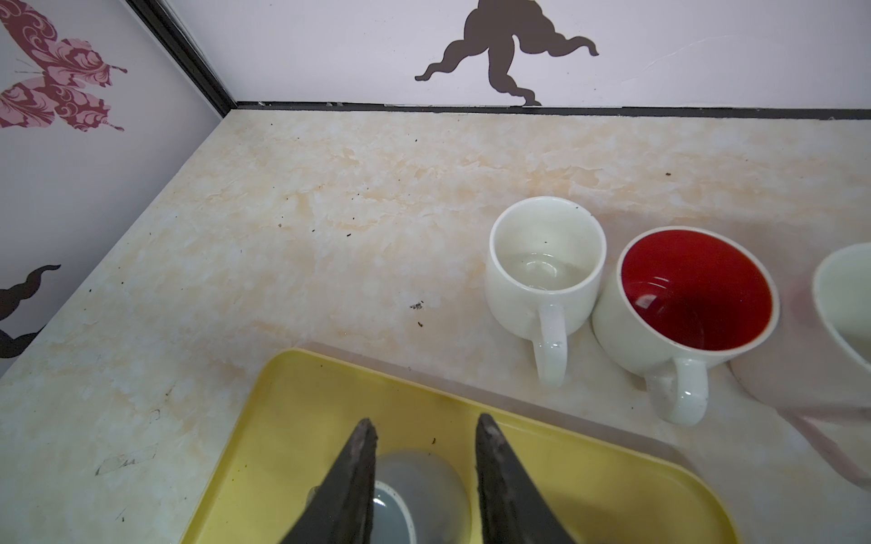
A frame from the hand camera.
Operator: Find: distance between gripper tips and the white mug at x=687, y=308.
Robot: It measures 10.7 inches.
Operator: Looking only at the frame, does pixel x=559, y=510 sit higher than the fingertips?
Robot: No.
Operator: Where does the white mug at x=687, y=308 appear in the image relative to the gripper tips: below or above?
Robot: In the image, the white mug at x=687, y=308 is above the gripper tips.
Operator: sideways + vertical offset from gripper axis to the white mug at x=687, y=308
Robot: The gripper should go 8.6 inches right and 2.3 inches down.
